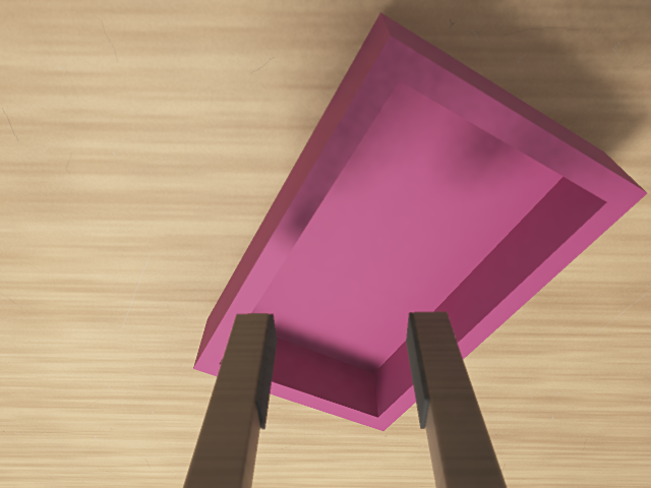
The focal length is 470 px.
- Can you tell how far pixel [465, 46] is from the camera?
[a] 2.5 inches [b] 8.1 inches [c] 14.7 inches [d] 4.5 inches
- d
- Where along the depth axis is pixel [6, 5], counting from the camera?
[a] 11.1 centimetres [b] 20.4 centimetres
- a
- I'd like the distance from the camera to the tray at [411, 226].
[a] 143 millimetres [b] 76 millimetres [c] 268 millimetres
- a
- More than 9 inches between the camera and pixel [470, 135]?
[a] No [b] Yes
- a
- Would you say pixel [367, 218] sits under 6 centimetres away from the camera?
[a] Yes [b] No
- b
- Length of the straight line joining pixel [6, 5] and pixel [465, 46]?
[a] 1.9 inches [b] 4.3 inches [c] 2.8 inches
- b
